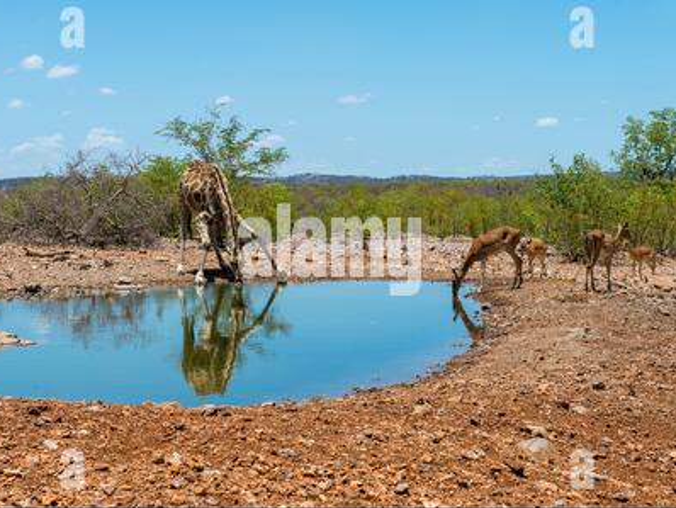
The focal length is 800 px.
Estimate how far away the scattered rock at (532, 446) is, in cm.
494.1
